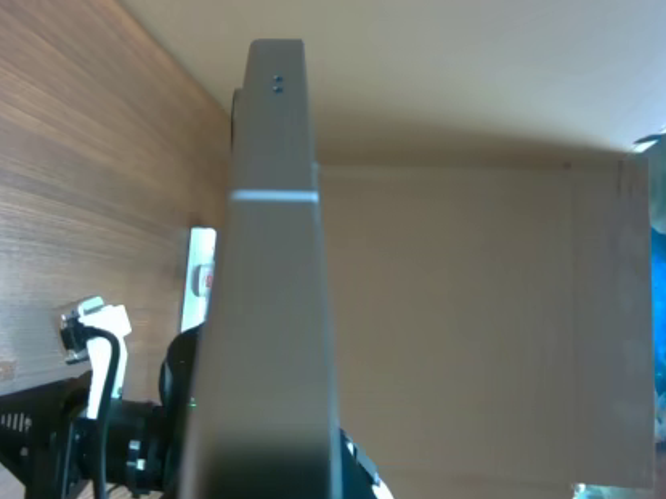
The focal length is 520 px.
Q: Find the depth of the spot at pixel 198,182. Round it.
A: 31 inches
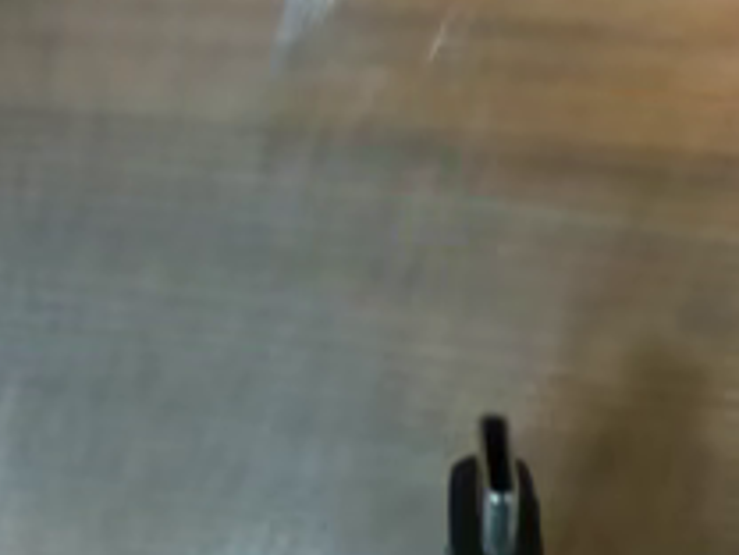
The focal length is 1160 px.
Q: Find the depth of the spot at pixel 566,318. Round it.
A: 4 inches
